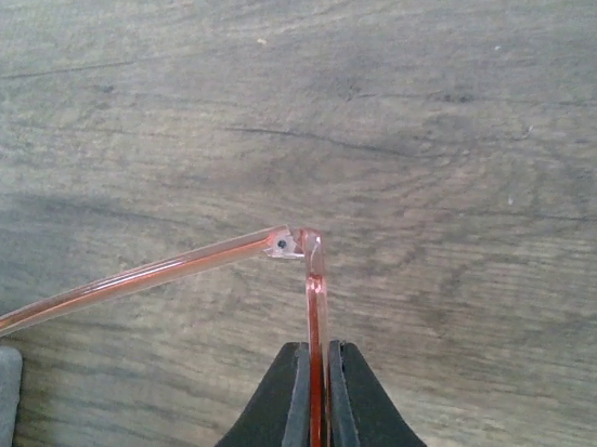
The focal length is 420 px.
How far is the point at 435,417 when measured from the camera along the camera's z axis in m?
0.134

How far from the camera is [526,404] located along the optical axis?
127 millimetres

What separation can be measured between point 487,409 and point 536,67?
120 mm

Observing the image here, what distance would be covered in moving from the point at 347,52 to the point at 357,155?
0.048m

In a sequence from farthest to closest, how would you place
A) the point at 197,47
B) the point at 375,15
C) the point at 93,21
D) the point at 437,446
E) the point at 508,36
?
the point at 93,21 → the point at 197,47 → the point at 375,15 → the point at 508,36 → the point at 437,446

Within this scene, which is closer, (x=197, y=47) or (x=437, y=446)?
(x=437, y=446)

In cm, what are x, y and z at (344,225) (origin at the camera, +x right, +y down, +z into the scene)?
(1.7, 0.1, 15.9)

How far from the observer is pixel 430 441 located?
133mm

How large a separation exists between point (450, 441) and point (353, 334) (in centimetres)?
4.4

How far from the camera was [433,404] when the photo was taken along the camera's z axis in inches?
5.33

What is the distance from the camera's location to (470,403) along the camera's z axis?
13.2 centimetres

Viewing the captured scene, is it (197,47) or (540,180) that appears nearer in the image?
(540,180)

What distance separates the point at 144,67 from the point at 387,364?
7.03 inches

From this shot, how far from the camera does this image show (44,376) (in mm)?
185

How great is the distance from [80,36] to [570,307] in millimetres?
263

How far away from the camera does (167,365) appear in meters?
0.168

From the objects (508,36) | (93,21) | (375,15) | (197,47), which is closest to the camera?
(508,36)

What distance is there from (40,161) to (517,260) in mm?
224

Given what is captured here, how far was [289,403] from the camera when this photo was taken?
2.63 inches

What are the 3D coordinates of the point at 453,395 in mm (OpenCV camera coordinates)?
(50, 55, 134)

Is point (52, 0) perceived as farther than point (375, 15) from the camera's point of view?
Yes

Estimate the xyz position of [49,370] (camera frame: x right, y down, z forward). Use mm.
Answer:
(-107, 64, 186)

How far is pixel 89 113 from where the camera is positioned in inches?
8.47
